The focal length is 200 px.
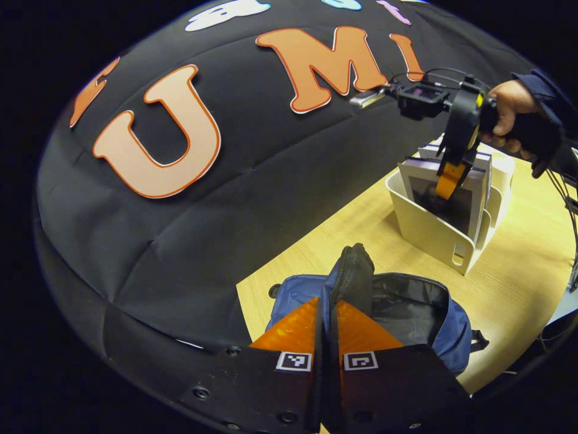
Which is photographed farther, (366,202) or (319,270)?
(366,202)

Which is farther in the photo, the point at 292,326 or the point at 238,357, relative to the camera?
the point at 292,326

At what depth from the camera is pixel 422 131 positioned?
1.973 feet

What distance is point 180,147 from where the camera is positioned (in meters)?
0.362

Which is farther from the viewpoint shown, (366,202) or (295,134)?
(366,202)

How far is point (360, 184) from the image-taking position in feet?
2.081

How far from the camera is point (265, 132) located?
419 mm

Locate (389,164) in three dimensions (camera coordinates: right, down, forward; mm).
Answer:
(377, -234, 637)

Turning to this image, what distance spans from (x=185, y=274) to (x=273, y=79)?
0.650 meters

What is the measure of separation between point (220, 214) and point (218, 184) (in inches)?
3.79

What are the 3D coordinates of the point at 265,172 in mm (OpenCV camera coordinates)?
(-64, -131, 483)

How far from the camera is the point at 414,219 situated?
34.1 centimetres

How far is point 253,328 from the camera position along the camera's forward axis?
0.480m

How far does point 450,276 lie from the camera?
0.965ft

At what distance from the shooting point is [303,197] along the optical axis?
0.571 m

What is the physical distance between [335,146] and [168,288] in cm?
70.6

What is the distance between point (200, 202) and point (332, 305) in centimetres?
44.3
